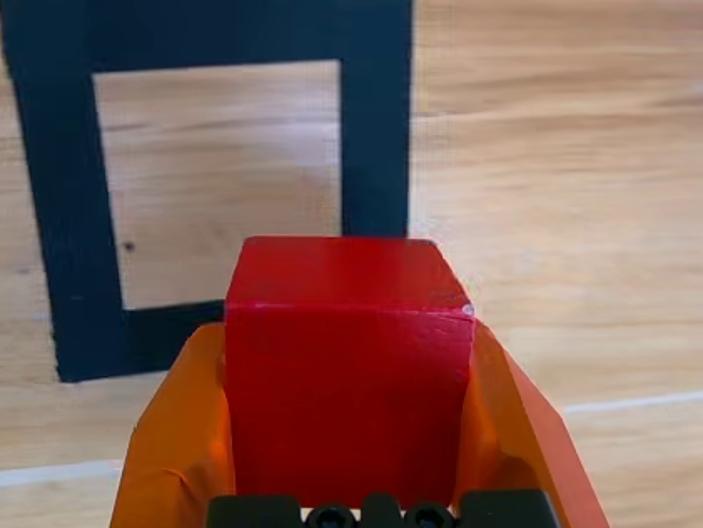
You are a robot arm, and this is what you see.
Distance of pixel (401, 448) from the lens? A rough figure will do. Tell me briefly.
Looking through the camera, pixel (401, 448) is about 5 in away.
Camera-to-pixel (617, 386) range? A rough figure will do. Tell me briefly.
Pixel (617, 386) appears at a camera distance of 9 in.
Is it pixel (411, 117) or pixel (643, 383) that's farther from the camera? Tell me briefly.
Measured from the camera, the farther of pixel (411, 117) and pixel (643, 383) is pixel (643, 383).
Find the distance between pixel (622, 335) and the camera. A rough figure will do. Tell me briefly.
Seen from the camera, pixel (622, 335) lies at a depth of 9 in.
what is distance of pixel (456, 273) to the camera
A rough figure will do. Tell me briefly.
Pixel (456, 273) is at a depth of 8 in.
Distance from camera to pixel (0, 241): does it exceed 3 in? True or false?
True
Pixel (643, 383) is how far from pixel (0, 241)? A rough figure will do. Tell me briefly.
Going straight from pixel (0, 241) to pixel (643, 383) covers 8 in.
